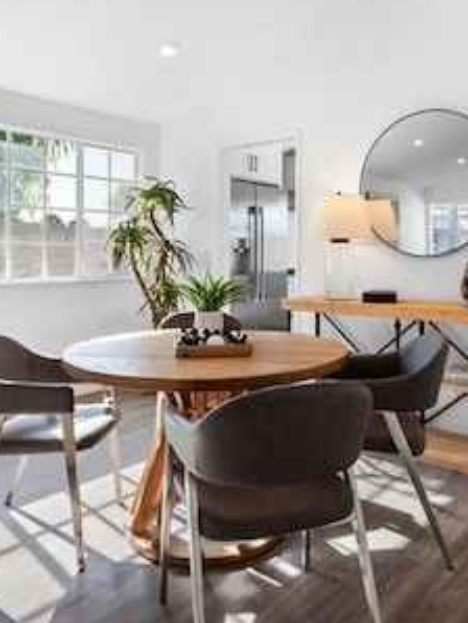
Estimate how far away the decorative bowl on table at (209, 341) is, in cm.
210.4
